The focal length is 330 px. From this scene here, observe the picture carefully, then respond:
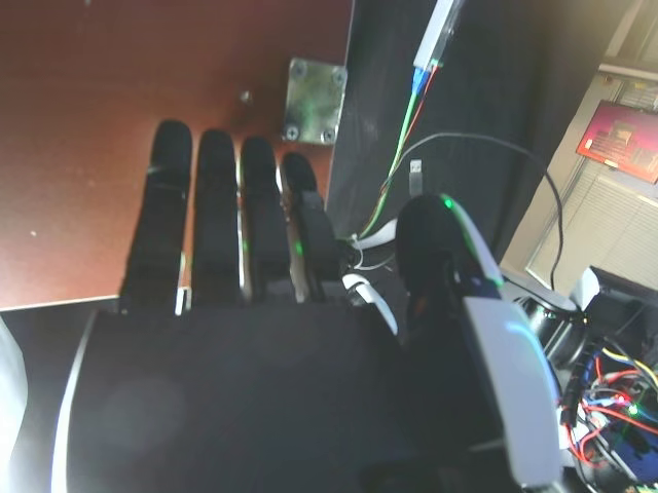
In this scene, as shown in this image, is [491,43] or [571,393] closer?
[571,393]

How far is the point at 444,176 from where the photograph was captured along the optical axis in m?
0.990

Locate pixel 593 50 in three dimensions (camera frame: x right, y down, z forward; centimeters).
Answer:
(77.3, -63.0, 90.4)

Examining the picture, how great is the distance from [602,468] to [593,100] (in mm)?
2731

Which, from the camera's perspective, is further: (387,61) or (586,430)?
(387,61)

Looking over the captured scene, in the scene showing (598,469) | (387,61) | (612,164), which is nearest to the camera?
(598,469)

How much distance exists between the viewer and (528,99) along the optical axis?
3.027 ft

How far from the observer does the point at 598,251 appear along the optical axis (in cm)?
217.3

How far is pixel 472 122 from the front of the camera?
0.912 meters

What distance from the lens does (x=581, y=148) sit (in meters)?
2.171

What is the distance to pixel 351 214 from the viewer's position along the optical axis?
3.125 feet

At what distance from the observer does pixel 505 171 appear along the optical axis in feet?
3.457

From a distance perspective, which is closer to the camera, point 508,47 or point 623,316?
point 623,316

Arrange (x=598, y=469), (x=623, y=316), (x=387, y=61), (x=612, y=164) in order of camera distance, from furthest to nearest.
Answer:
(x=612, y=164)
(x=387, y=61)
(x=623, y=316)
(x=598, y=469)

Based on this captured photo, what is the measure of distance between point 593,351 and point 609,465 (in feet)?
0.358

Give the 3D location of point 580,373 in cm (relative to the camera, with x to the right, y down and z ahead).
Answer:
(25.2, 11.0, 31.9)

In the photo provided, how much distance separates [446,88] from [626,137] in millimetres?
1866

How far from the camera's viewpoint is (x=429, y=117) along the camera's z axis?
33.93 inches

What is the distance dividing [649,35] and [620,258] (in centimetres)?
136.2

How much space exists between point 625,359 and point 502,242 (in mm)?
975

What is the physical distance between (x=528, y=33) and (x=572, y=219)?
203.0 centimetres

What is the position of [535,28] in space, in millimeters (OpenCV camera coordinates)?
(536, -622, 815)

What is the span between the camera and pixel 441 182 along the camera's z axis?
39.38 inches
